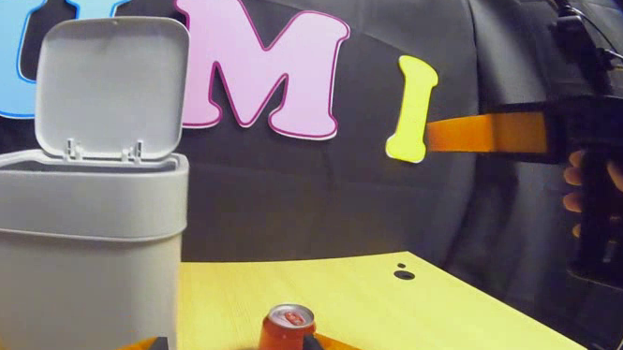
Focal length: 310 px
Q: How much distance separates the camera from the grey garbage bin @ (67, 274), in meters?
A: 0.140 meters
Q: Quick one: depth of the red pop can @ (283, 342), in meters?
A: 0.289 meters
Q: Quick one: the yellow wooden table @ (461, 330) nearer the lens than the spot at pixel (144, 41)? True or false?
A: false
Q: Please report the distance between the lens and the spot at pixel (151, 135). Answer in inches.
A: 13.0 inches
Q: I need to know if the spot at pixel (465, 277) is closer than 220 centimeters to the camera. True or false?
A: true
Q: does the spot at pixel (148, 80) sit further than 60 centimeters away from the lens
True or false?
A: false
